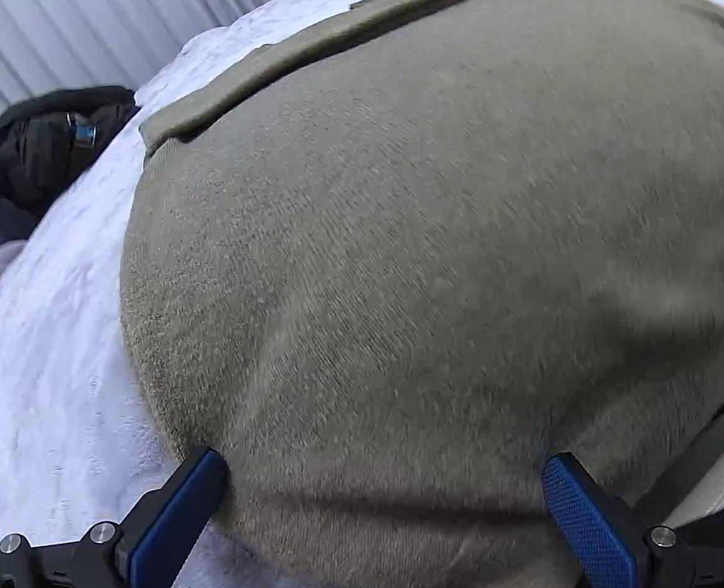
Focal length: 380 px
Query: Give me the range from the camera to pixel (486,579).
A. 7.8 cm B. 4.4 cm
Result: A.
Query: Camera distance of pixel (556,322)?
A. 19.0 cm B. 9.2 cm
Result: B.
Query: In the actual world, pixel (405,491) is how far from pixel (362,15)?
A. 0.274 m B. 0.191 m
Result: A.
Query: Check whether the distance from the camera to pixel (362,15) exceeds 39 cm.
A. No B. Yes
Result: A.
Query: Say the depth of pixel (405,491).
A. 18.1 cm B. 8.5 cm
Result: B.
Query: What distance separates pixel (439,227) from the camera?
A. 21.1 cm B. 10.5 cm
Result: B.
